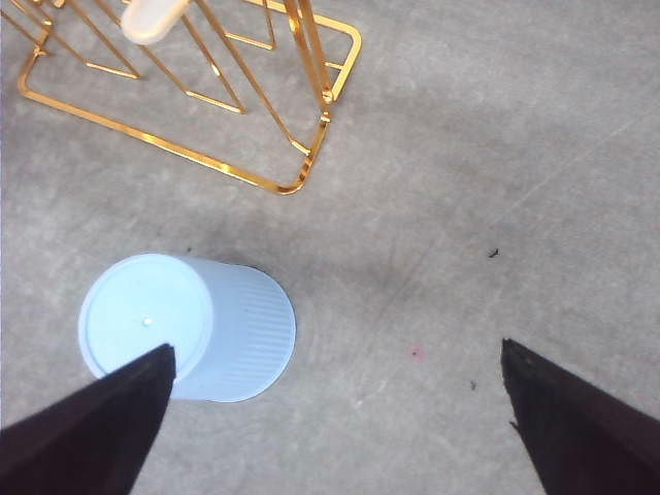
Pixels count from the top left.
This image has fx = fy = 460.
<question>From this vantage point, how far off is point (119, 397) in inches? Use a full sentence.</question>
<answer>As far as I can tell, point (119, 397) is 3.7 inches from the camera.</answer>
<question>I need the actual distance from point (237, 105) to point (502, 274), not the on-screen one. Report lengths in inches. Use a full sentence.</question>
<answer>The direct distance between point (237, 105) and point (502, 274) works out to 7.9 inches.</answer>
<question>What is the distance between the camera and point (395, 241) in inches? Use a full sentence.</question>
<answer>The z-distance from the camera to point (395, 241) is 11.7 inches.</answer>
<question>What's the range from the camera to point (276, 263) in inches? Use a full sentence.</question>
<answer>The camera sees point (276, 263) at a depth of 11.8 inches.</answer>
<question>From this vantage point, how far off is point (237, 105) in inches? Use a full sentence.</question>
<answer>The camera is separated from point (237, 105) by 12.1 inches.</answer>
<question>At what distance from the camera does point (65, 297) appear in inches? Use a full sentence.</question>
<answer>From where the picture was taken, point (65, 297) is about 12.1 inches away.</answer>
